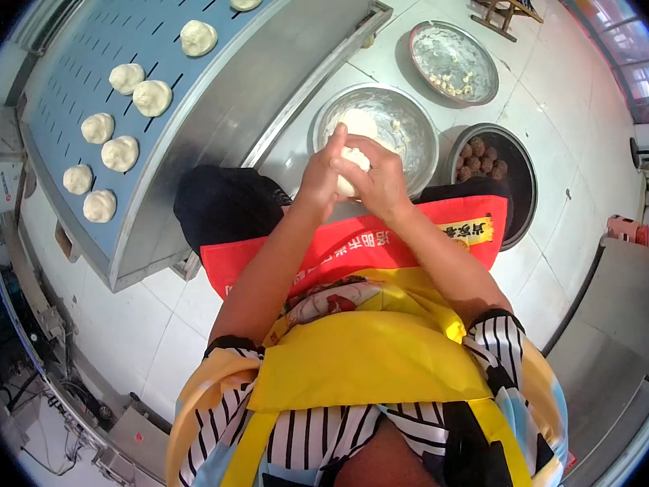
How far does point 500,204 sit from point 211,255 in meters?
0.531

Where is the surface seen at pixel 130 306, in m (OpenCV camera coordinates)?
(-0.972, 0.316, 0.930)

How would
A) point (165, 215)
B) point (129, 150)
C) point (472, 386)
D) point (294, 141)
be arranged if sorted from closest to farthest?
point (472, 386)
point (129, 150)
point (165, 215)
point (294, 141)

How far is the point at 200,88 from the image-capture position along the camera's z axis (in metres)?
0.286

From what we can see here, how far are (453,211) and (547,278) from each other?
3.313 ft

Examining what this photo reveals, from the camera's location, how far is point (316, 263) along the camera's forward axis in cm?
47.1

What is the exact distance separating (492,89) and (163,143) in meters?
1.047

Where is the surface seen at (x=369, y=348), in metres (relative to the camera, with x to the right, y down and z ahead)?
(0.044, 0.105, 0.229)

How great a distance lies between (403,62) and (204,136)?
30.62 inches

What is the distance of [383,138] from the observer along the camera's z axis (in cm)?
76.6

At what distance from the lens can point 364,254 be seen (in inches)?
18.84

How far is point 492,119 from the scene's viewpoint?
0.774 m

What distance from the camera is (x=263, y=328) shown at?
312 millimetres

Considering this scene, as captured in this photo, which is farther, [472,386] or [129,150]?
[129,150]

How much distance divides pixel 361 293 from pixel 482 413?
25.7 cm

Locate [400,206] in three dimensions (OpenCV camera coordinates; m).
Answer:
(0.093, -0.045, 0.291)

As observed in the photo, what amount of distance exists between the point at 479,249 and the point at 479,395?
290 mm

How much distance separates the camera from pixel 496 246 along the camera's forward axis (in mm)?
391

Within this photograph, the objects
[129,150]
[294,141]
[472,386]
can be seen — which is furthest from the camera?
[294,141]

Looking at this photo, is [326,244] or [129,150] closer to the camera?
[129,150]

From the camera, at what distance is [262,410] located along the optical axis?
178mm

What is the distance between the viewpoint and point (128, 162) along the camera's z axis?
1.051ft
